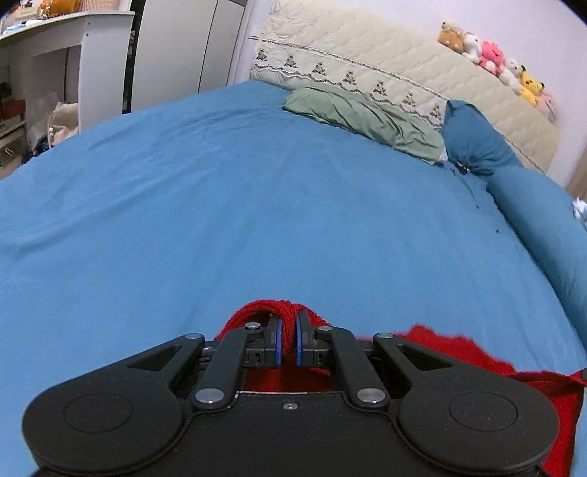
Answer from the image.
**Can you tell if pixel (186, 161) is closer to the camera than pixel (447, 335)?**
No

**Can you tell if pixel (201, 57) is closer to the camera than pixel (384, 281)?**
No

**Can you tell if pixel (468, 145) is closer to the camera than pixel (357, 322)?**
No

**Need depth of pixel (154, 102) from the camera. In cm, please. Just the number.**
82.6

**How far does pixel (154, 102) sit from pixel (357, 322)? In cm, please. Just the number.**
103.7

